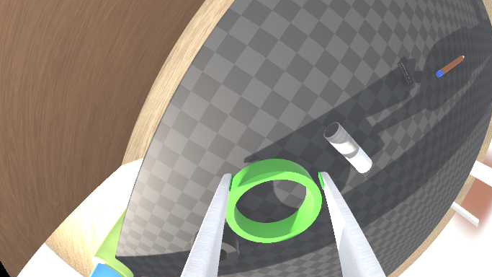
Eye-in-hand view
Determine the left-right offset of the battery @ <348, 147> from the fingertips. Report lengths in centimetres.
right: 6.6 centimetres
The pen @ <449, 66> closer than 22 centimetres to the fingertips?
nope
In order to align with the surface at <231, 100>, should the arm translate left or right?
left
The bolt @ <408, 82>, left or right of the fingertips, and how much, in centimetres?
right: 15.0 centimetres
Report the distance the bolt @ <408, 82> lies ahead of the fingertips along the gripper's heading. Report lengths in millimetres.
roughly 42 millimetres
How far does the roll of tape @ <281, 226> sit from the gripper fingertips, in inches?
roughly 2.9 inches
